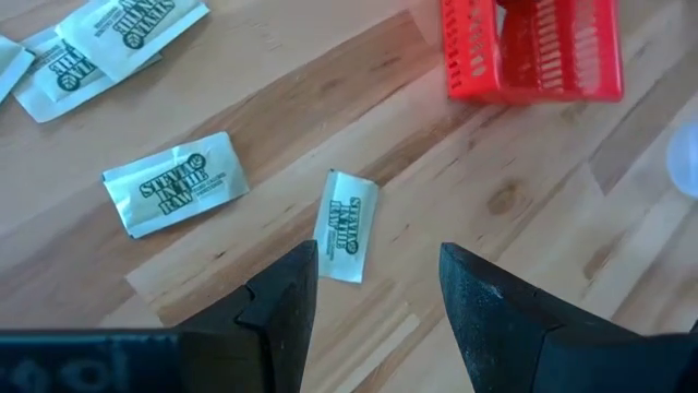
Query: Judging from the image, how far is point column 389, row 289 from point column 103, row 50 in inches? Tell me briefly.
Result: It comes to 7.9 inches.
Query: how much deeper in the frame is point column 616, row 79 than point column 103, row 50
Use inches. Tell me briefly.
Result: by 2.7 inches
Query: I want the depth gap: how far behind point column 63, row 100 is point column 389, row 289 in inches? Tell me briefly.
Result: Approximately 2.6 inches.
Query: Find the distance between point column 140, row 94 and the camera. Use inches. Tell me briefly.
Result: Its depth is about 6.9 inches.
